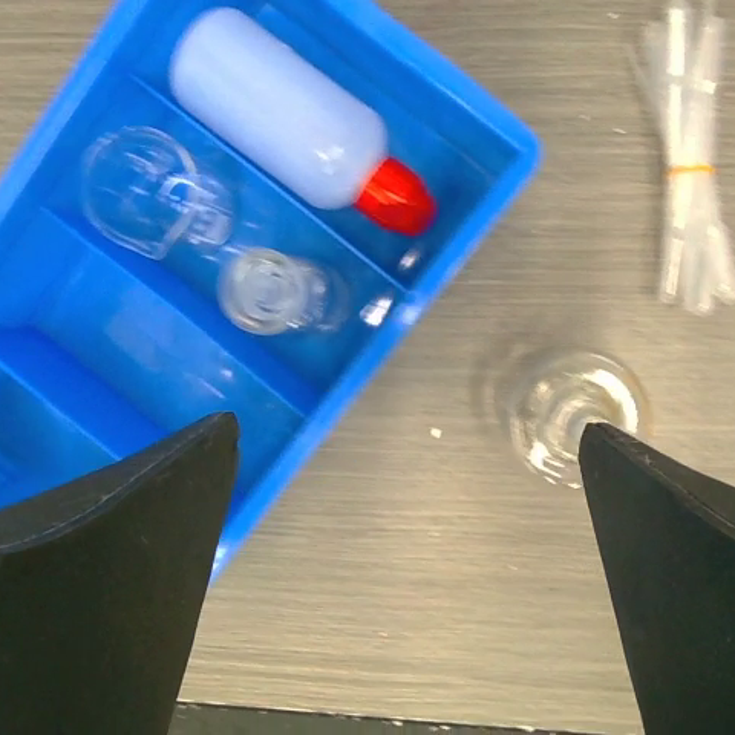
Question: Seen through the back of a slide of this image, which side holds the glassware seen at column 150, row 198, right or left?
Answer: Right

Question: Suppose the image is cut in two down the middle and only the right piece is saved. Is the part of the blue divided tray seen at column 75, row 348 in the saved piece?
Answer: No

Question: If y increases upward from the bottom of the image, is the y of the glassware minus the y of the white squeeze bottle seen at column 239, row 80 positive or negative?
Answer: Negative

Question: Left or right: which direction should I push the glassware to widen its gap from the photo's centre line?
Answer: Left

